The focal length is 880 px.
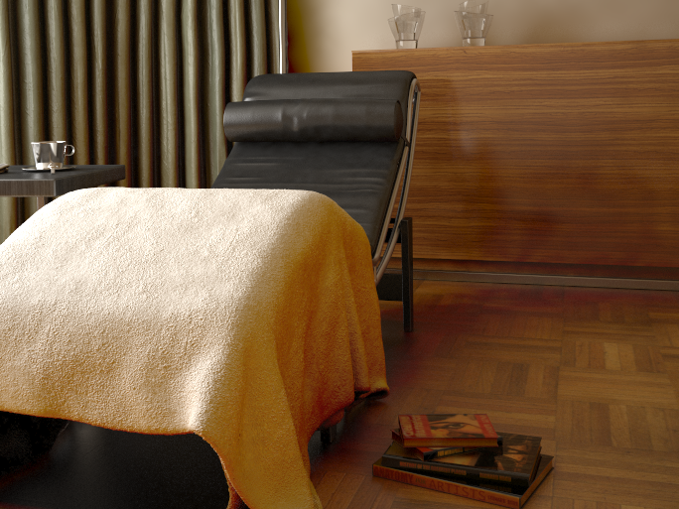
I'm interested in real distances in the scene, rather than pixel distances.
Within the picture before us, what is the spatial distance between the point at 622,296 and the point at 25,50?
233 cm

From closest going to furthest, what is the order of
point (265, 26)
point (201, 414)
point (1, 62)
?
point (201, 414), point (1, 62), point (265, 26)

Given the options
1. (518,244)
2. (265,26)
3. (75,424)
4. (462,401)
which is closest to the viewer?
(75,424)

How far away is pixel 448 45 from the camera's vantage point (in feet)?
12.2

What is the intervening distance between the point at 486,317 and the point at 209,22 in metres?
1.66

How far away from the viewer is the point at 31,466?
1745 mm

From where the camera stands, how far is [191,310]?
1.44 meters

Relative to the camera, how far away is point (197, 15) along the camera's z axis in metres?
3.55

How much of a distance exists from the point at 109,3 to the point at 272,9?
0.69 metres

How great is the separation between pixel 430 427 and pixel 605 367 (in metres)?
0.81

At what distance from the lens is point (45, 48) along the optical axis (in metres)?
3.22

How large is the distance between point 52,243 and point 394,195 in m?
1.16

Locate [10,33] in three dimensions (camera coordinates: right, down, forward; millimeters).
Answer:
(-1235, -823, 3161)

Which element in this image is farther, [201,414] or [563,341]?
[563,341]

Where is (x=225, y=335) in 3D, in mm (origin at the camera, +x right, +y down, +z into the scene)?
(-180, 127, 1405)

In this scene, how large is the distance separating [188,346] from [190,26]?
2350 millimetres

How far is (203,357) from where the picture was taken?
1403 millimetres

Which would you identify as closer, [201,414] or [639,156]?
[201,414]

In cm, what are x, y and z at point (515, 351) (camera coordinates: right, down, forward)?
(48, 26, 250)

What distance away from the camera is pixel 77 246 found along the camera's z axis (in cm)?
165

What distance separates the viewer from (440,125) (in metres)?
3.34

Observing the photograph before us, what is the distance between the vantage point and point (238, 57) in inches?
141

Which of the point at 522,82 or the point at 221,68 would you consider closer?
the point at 522,82
